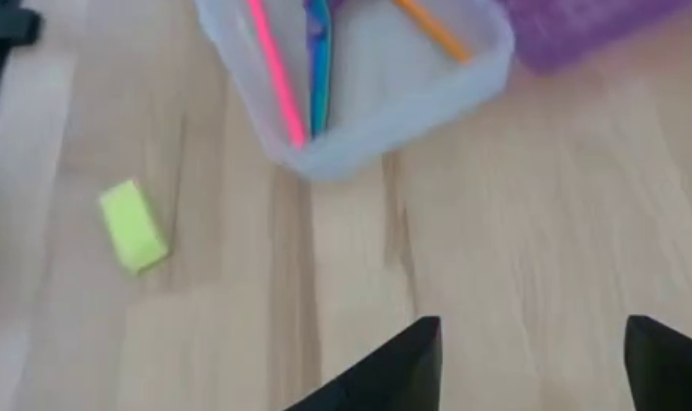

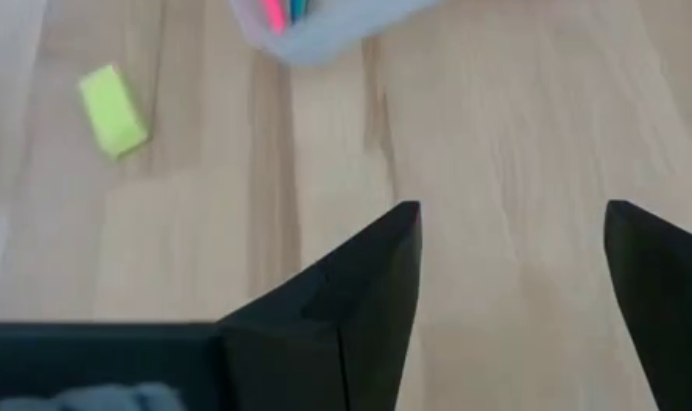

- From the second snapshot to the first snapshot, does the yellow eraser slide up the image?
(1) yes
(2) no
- 2
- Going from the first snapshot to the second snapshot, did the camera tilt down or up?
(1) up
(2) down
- 2
